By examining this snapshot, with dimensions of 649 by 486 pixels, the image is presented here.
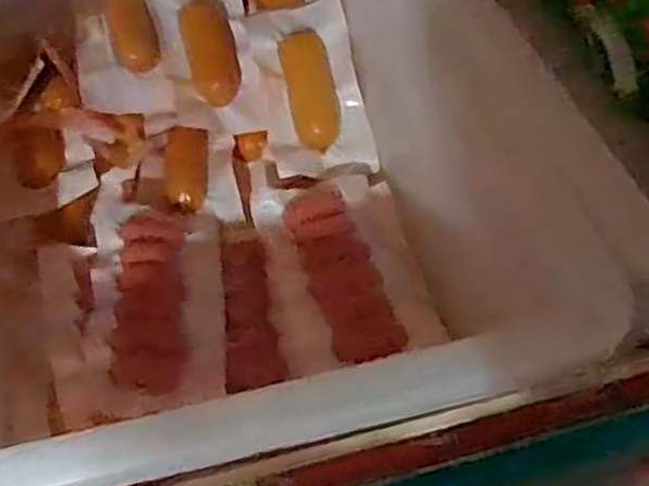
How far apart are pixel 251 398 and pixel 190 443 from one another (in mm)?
33

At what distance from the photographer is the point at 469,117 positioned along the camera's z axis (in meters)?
0.350

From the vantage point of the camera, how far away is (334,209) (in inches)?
14.99

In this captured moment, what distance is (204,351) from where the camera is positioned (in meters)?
0.345

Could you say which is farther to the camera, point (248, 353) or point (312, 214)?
point (312, 214)

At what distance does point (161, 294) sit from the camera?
1.176 ft

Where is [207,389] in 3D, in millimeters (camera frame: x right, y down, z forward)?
(-52, 65, 332)

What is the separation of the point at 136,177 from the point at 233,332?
123 millimetres

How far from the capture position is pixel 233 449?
0.338 m

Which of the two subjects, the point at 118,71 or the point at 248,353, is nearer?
the point at 248,353

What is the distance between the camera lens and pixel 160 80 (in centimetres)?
41.1

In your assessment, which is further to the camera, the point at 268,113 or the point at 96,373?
the point at 268,113

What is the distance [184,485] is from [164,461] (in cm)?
2.2

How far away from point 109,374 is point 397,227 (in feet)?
0.531

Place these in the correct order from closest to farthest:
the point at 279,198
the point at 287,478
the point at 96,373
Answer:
the point at 96,373 → the point at 287,478 → the point at 279,198

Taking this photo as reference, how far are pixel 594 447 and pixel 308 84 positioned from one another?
1.701 ft

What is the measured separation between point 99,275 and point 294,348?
10.1cm

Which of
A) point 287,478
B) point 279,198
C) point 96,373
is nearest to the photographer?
point 96,373

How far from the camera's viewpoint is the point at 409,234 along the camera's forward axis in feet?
1.281

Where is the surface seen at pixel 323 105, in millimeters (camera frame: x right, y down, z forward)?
(-1, -80, 432)

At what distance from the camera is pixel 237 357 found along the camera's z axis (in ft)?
1.134

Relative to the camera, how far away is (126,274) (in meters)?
0.359

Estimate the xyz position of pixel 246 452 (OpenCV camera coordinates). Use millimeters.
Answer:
(-36, 93, 341)
